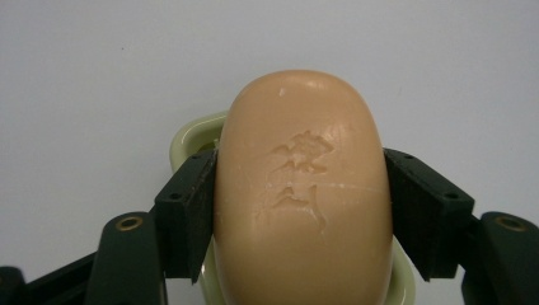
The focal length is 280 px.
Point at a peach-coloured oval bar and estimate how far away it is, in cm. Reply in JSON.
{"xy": [304, 231], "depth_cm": 7.2}
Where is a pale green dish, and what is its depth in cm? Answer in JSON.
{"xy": [197, 136], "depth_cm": 14.4}
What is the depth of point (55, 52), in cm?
20.8
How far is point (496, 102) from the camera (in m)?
0.20
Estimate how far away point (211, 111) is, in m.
0.19
